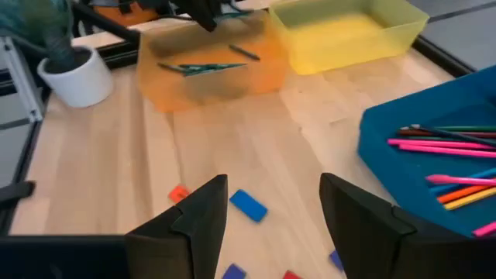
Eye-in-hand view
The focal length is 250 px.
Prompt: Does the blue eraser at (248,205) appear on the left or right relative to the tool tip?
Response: For the blue eraser at (248,205), it's left.

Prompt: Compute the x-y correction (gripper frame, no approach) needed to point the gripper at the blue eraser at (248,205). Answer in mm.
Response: Go 11 mm left and 130 mm down.

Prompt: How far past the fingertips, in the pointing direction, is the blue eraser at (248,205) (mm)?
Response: Still 168 mm.

